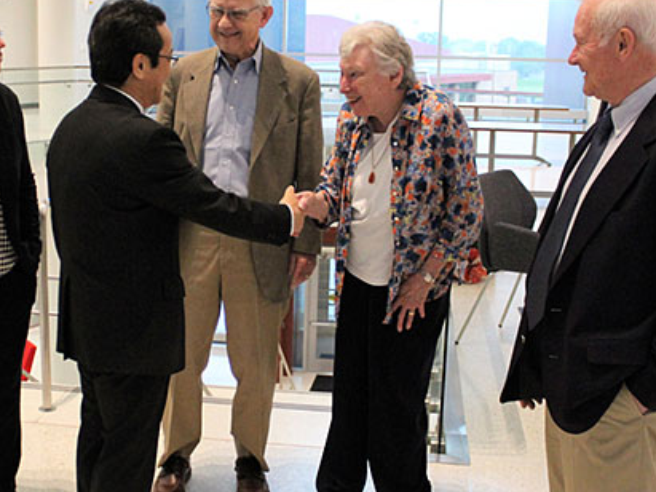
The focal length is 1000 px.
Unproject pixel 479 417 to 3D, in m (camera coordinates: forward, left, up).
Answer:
(4.30, -0.63, -0.72)

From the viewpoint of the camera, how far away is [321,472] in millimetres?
3332

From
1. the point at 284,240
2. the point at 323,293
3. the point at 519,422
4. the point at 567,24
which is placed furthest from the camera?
the point at 567,24

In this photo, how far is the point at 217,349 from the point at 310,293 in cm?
253

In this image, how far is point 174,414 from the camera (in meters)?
3.41

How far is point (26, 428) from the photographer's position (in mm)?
3950

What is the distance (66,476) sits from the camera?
354 cm

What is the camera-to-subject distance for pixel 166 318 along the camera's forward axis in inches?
98.2

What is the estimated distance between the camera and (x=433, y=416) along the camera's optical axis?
396 centimetres

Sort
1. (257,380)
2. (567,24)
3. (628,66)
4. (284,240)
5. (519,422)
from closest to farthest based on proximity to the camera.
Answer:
(628,66) < (284,240) < (257,380) < (519,422) < (567,24)

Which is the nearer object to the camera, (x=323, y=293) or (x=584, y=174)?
(x=584, y=174)

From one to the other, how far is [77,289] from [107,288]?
103 mm

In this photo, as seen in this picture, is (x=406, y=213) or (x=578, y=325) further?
(x=406, y=213)

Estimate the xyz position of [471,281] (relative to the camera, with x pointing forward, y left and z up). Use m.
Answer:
(3.12, -0.43, -0.11)

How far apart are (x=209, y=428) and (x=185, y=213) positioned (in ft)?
6.02

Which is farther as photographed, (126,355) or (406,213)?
(406,213)

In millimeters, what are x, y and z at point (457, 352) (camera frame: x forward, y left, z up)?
(5348, -669, -557)

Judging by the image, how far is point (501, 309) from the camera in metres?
6.44

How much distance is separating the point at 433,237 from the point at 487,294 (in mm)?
3906

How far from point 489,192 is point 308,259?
2462mm

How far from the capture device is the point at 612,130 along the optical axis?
2376 mm

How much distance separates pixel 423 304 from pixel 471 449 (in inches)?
45.3

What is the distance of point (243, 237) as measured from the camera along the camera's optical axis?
8.34ft
